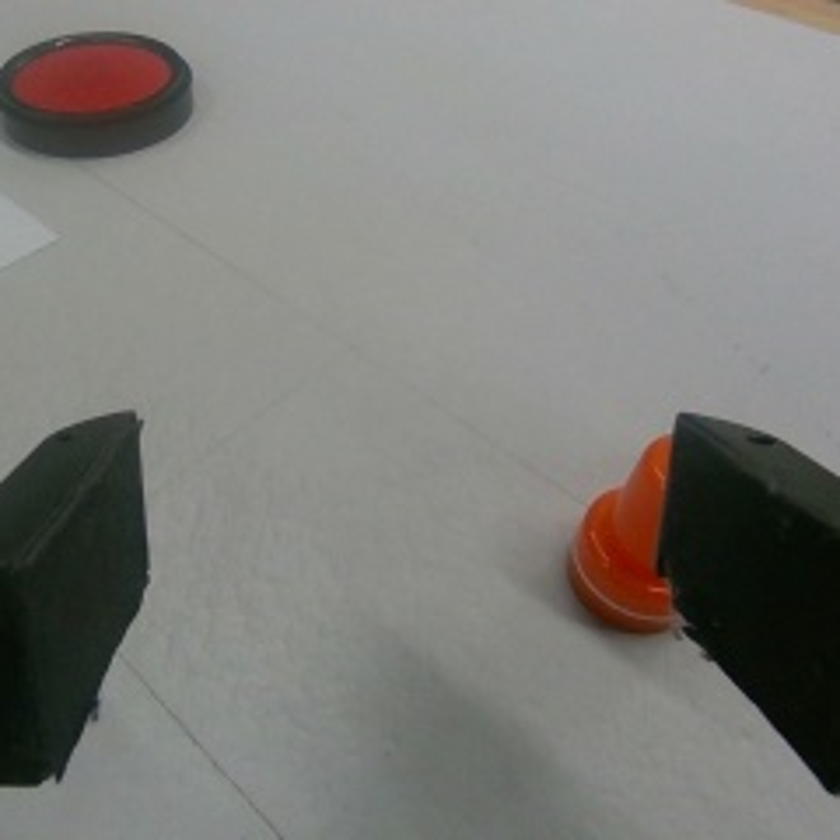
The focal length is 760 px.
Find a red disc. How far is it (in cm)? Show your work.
Location: (85, 78)
Opposite edges: (15, 78), (169, 78)
Size in the image = 169 − 15 = 154 px
Real size ≈ 5.4 cm
Distance = focal length × real size ÷ size in the image = 760 × 5.4 ÷ 154 = 26.6 cm
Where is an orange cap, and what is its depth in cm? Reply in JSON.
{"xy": [621, 589], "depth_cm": 14.3}
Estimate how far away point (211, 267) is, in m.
0.22
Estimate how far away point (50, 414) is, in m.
0.18
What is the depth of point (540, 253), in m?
0.23
